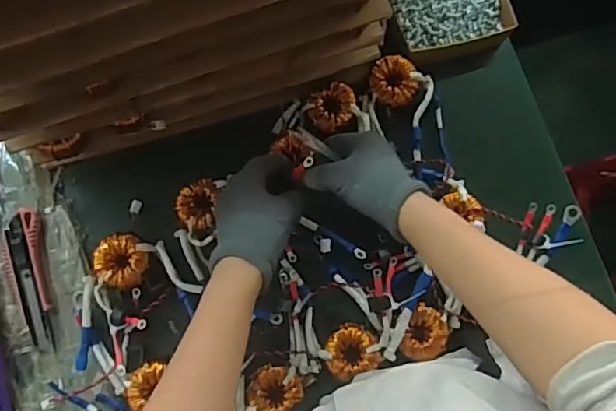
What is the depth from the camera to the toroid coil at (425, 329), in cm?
57.8
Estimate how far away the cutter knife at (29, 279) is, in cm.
59.4
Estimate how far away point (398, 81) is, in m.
0.63
